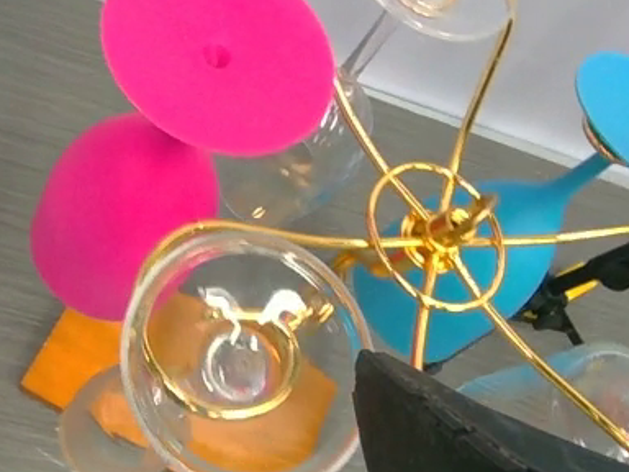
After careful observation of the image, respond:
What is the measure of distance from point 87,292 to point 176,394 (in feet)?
0.50

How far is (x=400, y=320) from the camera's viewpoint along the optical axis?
1.326 feet

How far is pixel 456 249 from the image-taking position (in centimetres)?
26.4

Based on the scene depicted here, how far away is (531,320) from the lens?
67.7 cm

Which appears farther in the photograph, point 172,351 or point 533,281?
point 533,281

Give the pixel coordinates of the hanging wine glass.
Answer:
(243, 443)

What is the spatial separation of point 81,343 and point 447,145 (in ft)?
1.43

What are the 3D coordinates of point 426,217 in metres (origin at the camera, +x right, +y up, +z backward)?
(0.038, 0.006, -0.264)

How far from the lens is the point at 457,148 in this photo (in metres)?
0.29

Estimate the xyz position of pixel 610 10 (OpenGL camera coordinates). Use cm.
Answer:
(24.3, 18.9, -67.0)

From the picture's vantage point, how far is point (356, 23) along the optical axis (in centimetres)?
68.6

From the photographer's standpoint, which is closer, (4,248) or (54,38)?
(4,248)

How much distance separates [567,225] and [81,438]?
0.54m

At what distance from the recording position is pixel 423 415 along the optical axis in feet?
0.36

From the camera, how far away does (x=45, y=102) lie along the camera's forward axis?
0.57 m

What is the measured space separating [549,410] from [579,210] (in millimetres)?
541

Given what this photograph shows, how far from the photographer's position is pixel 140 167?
0.26m

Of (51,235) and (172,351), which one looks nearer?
(172,351)
